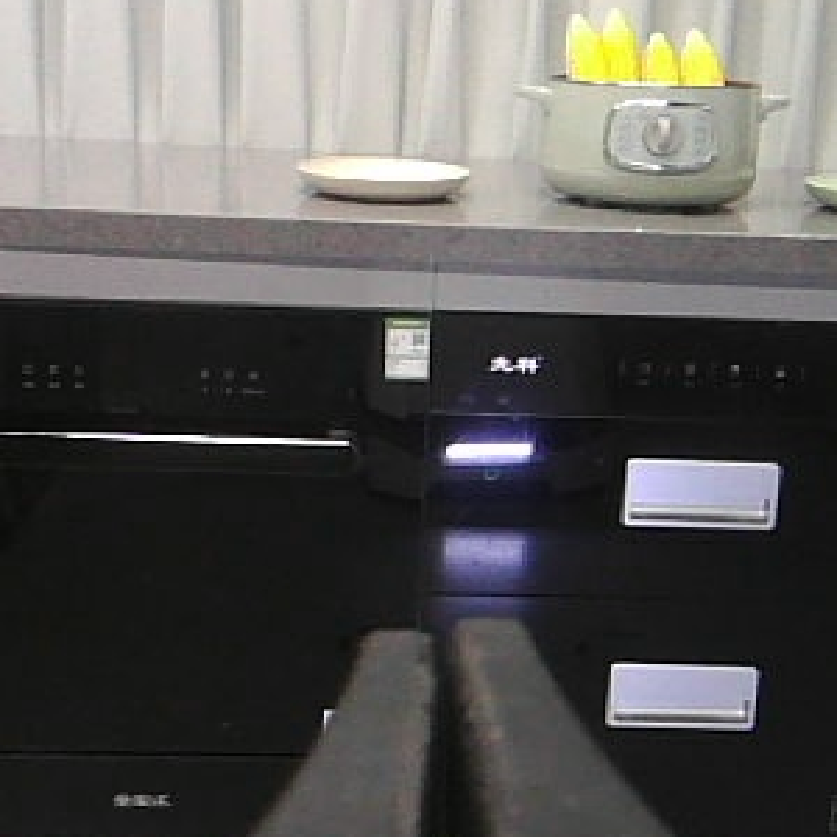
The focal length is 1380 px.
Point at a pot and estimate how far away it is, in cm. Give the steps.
Position in the image: (665, 146)
Edge pixels: (543, 139), (755, 145)
Size in pixels = sqrt((755 - 543)^2 + (145 - 139)^2) = 212 px
Actual size ≈ 22.9 cm
Depth = focal length * actual size / size in pixels = 1380 * 22.9 / 212 = 149.1 cm
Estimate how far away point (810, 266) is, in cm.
138.2
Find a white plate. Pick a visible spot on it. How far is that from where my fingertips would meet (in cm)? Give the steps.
Where the fingertips would meet: at (441, 720), depth ≈ 12.0 cm
White plate: at (347, 174), depth ≈ 148.3 cm
Ahead = object depth - fingertip depth = 148.3 - 12.0 = 136.3 cm
Right of the fingertips ≈ -9.8 cm
Down from the fingertips ≈ -24.8 cm
Total distance = sqrt(ahead^2 + right^2 + down^2) = sqrt(136.3^2 + (-9.8)^2 + (-24.8)^2) = 138.9 cm
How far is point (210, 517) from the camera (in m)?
1.433
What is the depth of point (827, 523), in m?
1.472
